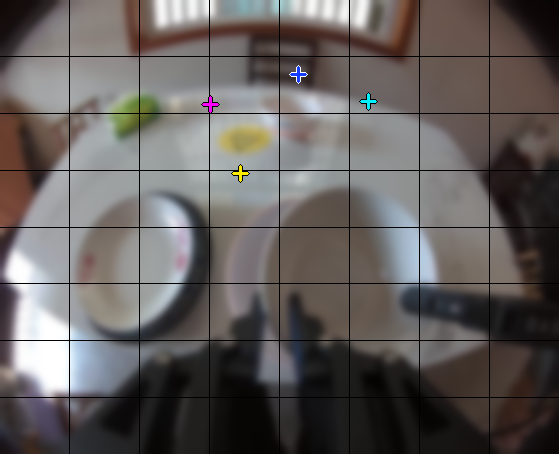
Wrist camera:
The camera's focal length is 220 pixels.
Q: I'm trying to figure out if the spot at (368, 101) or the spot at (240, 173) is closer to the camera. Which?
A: the spot at (240, 173)
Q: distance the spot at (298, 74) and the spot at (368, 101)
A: 44.3 cm
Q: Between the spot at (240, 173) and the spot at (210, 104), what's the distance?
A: 29.8 cm
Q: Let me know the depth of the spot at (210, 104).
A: 44.3 cm
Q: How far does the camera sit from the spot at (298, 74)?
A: 87.1 cm
